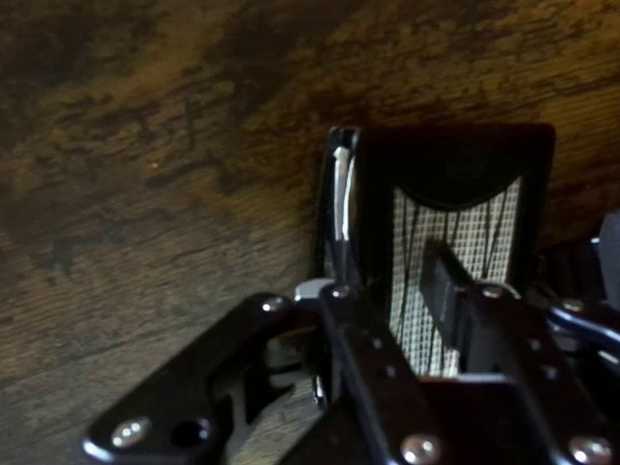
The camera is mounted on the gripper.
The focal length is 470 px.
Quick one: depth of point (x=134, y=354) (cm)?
~18.8 centimeters
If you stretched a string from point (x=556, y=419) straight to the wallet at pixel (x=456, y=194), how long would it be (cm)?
~9.5 centimeters
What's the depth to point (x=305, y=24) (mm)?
~160 millimeters
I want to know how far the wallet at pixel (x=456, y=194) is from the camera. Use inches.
~6.3 inches
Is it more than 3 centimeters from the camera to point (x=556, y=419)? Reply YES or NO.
YES
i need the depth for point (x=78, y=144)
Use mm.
~158 millimeters
